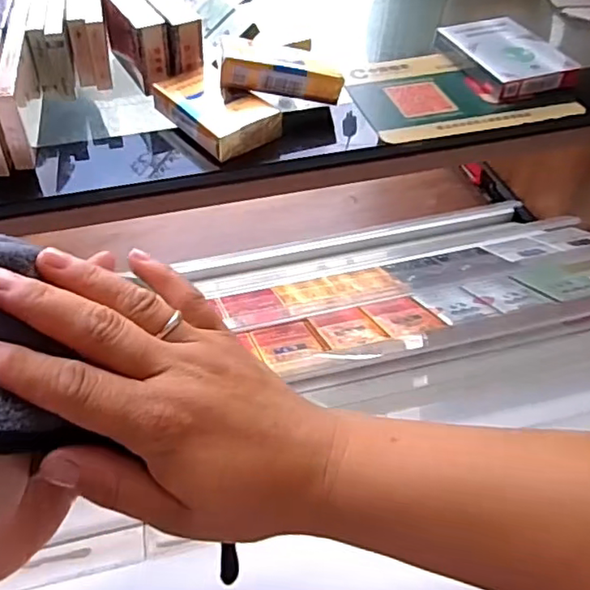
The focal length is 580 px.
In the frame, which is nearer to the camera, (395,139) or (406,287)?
(395,139)

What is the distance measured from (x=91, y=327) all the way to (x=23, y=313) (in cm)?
2.7

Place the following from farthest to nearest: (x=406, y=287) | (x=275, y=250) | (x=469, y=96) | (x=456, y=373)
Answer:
1. (x=275, y=250)
2. (x=406, y=287)
3. (x=456, y=373)
4. (x=469, y=96)

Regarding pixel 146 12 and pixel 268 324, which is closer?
pixel 146 12

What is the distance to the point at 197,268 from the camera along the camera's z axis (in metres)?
0.745

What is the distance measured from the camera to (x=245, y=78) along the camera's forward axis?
0.390 m

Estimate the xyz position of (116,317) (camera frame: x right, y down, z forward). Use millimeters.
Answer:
(-72, 8, 225)

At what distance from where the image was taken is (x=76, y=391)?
0.685 ft

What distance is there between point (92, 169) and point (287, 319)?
23.5 centimetres

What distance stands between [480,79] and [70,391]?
39.6 cm

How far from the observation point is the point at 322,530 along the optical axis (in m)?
0.241

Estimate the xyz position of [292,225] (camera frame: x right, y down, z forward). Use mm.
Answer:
(-8, -116, 947)

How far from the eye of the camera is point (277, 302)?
63.1cm

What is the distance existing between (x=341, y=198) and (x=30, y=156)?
662 millimetres

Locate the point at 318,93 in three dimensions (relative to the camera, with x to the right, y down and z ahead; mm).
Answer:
(16, -145, 409)

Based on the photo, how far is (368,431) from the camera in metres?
0.255

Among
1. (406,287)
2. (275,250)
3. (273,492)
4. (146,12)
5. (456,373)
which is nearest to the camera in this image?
(273,492)

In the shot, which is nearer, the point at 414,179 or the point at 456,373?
the point at 456,373

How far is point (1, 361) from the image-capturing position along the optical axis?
207 millimetres

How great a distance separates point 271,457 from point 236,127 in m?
0.221

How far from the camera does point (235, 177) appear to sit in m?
0.409

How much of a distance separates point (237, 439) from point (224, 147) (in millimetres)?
210

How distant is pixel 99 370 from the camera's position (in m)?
0.216
